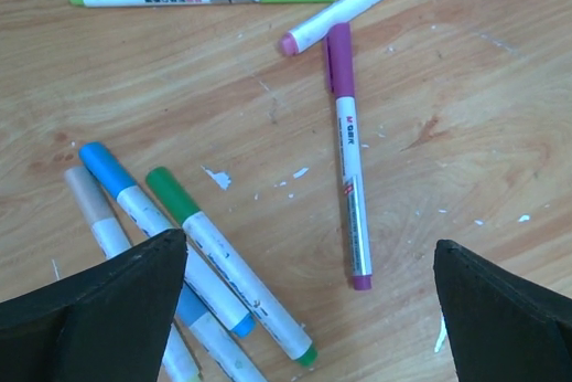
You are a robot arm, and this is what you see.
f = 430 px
1. I want to know how far the blue cap at <95, 155> is from the camera. No need to be exact.
~0.21m.
2. The blue cap at <95, 155> — how long is it? No need to be exact.
~0.03m.
3. What is the Euclidean distance between the purple cap at <337, 42> and the blue cap at <95, 155>? No need to be exact.
~0.14m.
